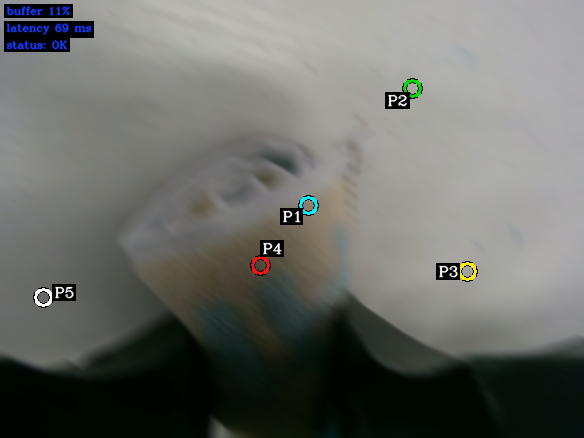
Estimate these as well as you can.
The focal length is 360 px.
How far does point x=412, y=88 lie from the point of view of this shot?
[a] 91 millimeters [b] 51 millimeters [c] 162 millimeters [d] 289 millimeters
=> c
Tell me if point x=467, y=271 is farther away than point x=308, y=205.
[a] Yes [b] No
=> a
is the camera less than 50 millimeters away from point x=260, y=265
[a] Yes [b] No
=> b
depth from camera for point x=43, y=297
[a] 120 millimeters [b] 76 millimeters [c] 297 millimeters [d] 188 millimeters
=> a
